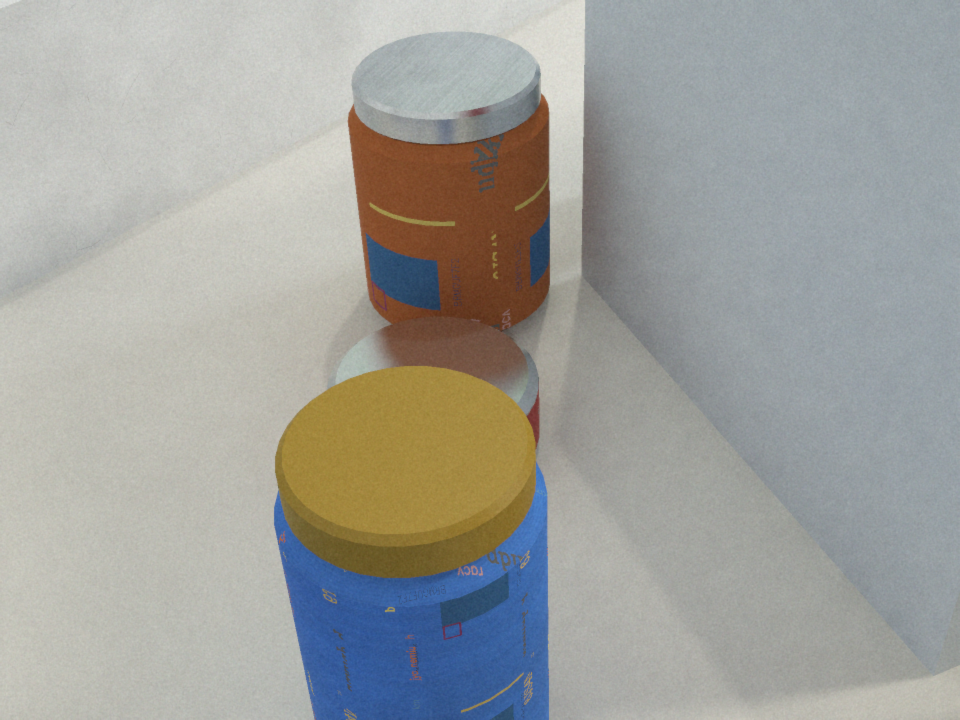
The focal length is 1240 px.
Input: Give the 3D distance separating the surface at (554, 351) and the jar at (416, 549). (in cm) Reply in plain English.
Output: The straight-line distance between the surface at (554, 351) and the jar at (416, 549) is 27.8 centimetres.
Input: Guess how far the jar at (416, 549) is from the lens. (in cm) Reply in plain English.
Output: Looking through the camera, the jar at (416, 549) is about 29.0 centimetres away.
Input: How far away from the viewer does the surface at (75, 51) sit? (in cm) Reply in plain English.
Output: In this image, the depth of the surface at (75, 51) is roughly 58.6 centimetres.
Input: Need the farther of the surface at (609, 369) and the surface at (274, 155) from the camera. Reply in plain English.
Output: Seen from the camera, of the surface at (609, 369) and the surface at (274, 155) the further one is the surface at (274, 155).
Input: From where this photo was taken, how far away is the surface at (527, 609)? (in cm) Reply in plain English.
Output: In this image, the depth of the surface at (527, 609) is roughly 32.3 centimetres.
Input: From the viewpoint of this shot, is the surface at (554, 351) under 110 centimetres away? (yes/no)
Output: yes
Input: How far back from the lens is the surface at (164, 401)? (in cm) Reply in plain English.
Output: The camera sees the surface at (164, 401) at a depth of 54.3 centimetres.
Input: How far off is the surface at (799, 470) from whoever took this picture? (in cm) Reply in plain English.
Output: Seen from the camera, the surface at (799, 470) lies at a depth of 46.1 centimetres.
